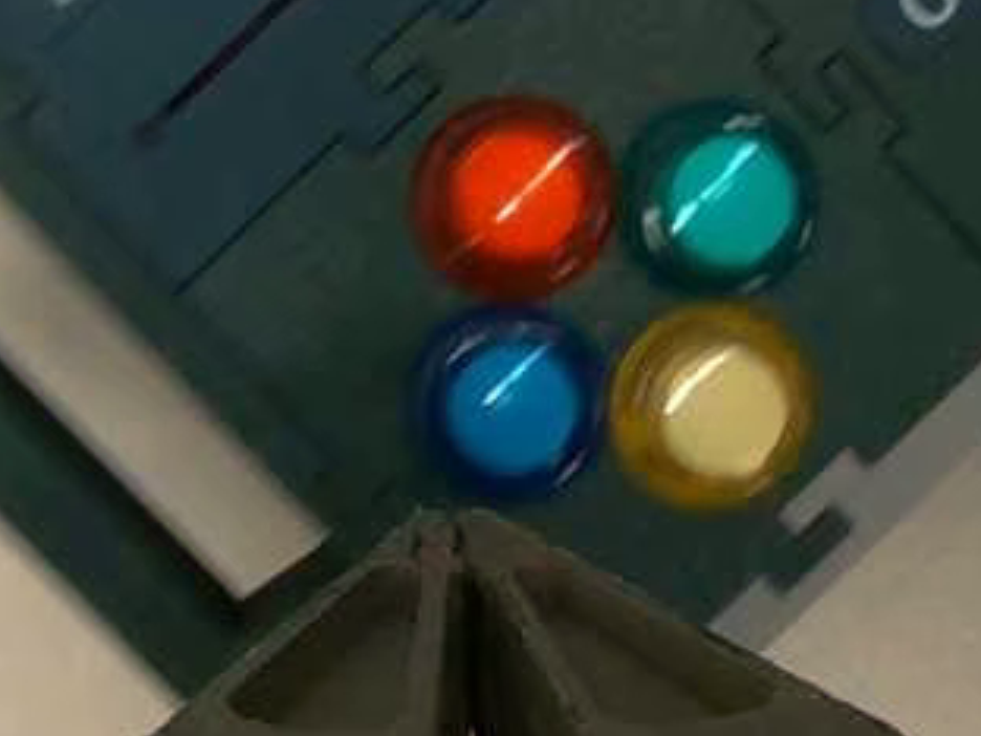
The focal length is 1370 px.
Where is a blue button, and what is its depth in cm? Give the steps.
Position in the image: (510, 404)
Opposite edges: (419, 404), (598, 404)
Span in the image = 598 − 419 = 179 px
True span ≈ 2.8 cm
Depth = focal length × true span ÷ span in the image = 1370 × 2.8 ÷ 179 = 21.4 cm
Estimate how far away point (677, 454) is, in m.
0.21
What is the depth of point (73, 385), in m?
0.30
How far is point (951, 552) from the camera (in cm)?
31.4
